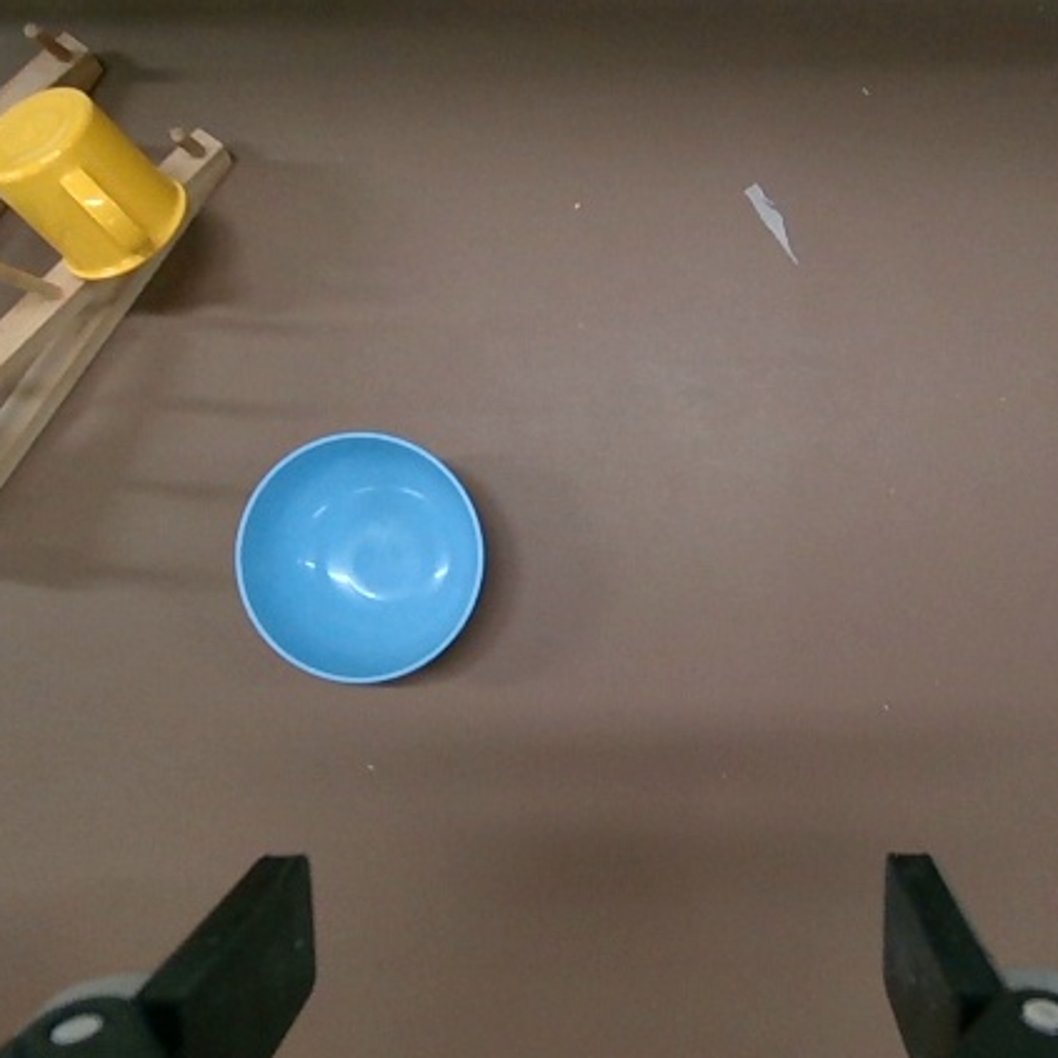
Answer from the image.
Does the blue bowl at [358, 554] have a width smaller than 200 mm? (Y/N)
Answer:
Y
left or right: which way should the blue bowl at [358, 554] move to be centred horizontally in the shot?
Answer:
right
